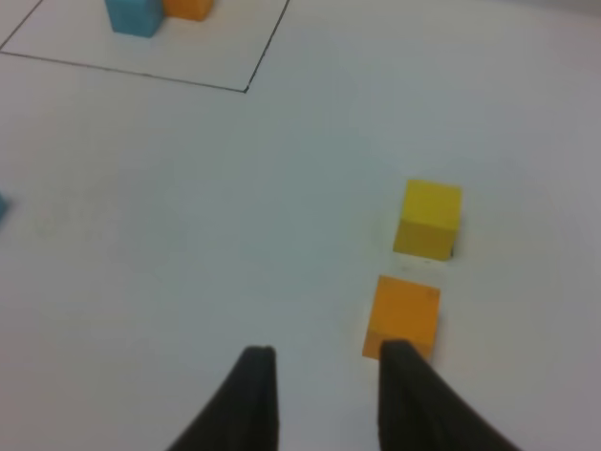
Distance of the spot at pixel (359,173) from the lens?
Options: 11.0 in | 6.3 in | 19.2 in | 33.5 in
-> 19.2 in
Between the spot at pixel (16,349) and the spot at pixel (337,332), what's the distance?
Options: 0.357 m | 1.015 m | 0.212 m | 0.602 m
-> 0.212 m
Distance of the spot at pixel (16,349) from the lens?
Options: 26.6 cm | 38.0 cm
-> 38.0 cm
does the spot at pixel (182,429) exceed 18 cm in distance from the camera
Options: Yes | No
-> Yes
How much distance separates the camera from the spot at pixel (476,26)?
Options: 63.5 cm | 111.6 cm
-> 63.5 cm
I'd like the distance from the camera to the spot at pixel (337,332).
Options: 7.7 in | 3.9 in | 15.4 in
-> 15.4 in
